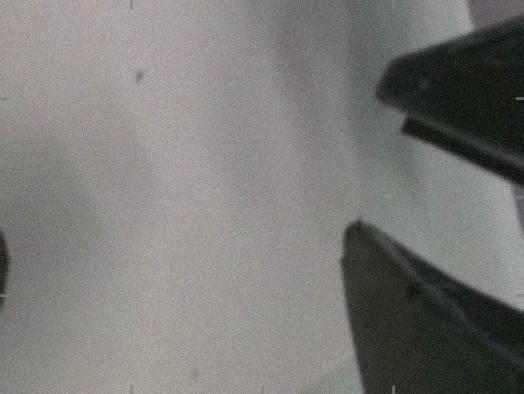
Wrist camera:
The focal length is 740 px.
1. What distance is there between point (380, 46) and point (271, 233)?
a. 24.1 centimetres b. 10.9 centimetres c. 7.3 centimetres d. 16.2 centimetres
b.
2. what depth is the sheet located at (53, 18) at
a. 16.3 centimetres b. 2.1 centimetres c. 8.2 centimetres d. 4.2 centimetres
a.
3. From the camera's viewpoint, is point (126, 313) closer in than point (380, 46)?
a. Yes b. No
a.
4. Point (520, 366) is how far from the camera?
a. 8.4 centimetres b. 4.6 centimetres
a.
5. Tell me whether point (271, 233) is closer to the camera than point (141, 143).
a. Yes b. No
b.
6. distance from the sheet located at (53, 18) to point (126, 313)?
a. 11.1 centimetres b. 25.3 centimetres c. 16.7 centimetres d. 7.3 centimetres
d.
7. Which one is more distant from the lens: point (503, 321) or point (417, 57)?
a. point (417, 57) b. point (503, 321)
a.
